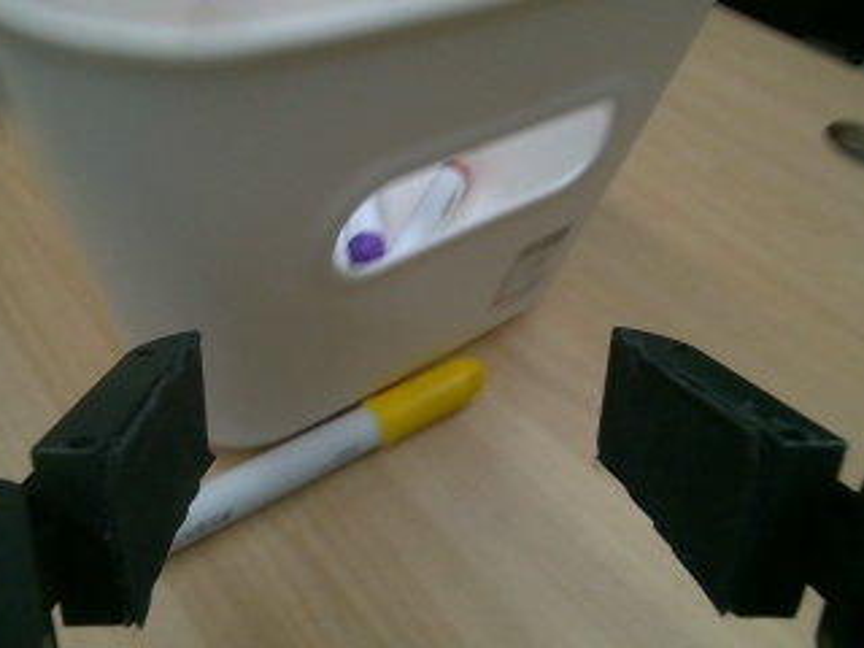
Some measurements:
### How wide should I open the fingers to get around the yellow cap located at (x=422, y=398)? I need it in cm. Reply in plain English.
The estimated width of the yellow cap located at (x=422, y=398) is 1.6 cm.

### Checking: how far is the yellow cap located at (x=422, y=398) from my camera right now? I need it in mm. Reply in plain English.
From the lens, the yellow cap located at (x=422, y=398) is about 201 mm away.

